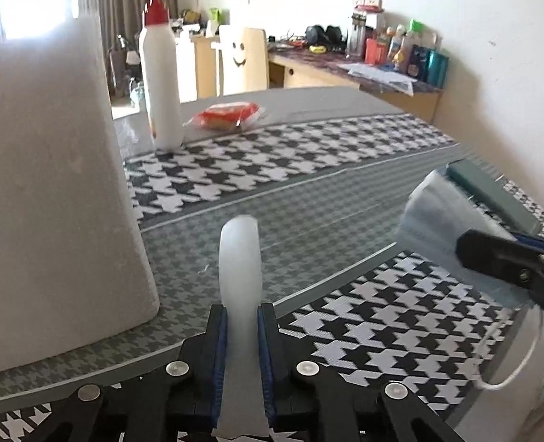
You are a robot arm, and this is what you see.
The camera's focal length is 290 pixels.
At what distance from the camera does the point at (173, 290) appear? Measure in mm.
About 175 millimeters.
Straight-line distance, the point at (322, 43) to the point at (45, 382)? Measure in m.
About 1.440 meters.
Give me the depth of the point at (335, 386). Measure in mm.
About 70 millimeters.
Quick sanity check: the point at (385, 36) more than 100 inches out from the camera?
No.
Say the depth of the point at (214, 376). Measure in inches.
About 2.9 inches.
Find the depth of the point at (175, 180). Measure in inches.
About 10.6 inches.
